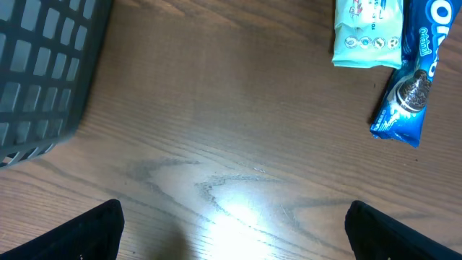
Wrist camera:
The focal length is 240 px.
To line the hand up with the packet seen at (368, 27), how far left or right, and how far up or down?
Right 15.2 centimetres, up 6.1 centimetres
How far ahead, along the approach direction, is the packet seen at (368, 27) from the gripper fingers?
21.2 centimetres
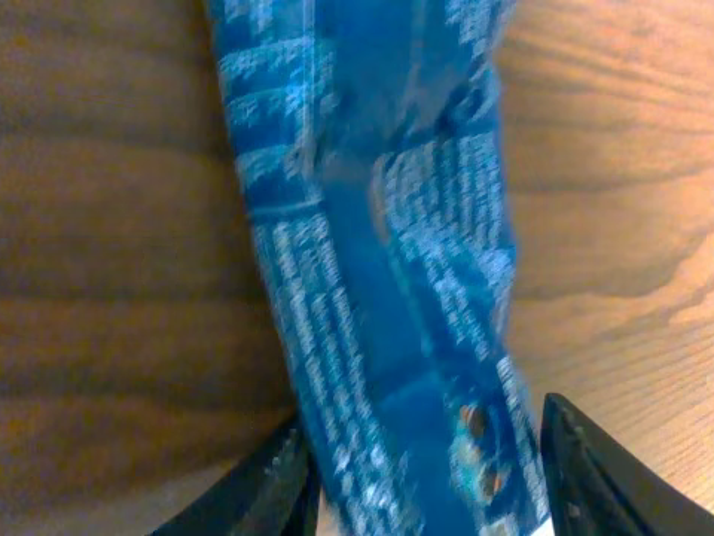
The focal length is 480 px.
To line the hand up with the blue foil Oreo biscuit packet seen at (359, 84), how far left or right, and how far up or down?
Left 1.0 centimetres, up 6.5 centimetres
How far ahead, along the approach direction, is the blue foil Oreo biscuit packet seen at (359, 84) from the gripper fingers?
1.5 centimetres
